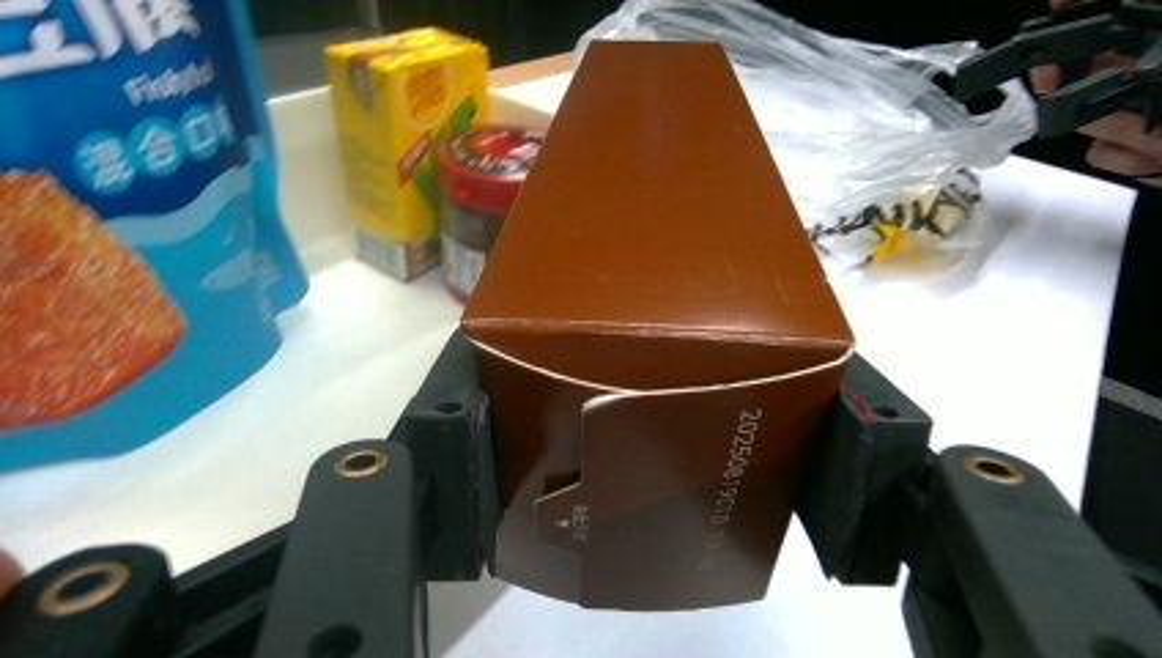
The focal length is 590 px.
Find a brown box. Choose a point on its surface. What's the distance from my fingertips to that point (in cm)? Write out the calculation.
Where the fingertips would meet: pixel (633, 361), depth ≈ 11.2 cm
Brown box: pixel (659, 248), depth ≈ 9.2 cm
Forward = object depth − fingertip depth = 9.2 − 11.2 = -2.0 cm
Right of the fingertips ≈ 0.2 cm
Down from the fingertips ≈ -1.9 cm
Straight-line distance = √(forward² + right² + down²) = √((-2.0)² + 0.2² + (-1.9)²) = 2.8 cm
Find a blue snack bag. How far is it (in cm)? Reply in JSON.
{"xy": [110, 248], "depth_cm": 17.9}
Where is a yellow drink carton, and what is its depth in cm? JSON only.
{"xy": [404, 135], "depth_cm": 26.5}
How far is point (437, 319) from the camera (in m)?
0.291
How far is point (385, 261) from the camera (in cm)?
30.9
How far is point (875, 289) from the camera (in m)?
0.354
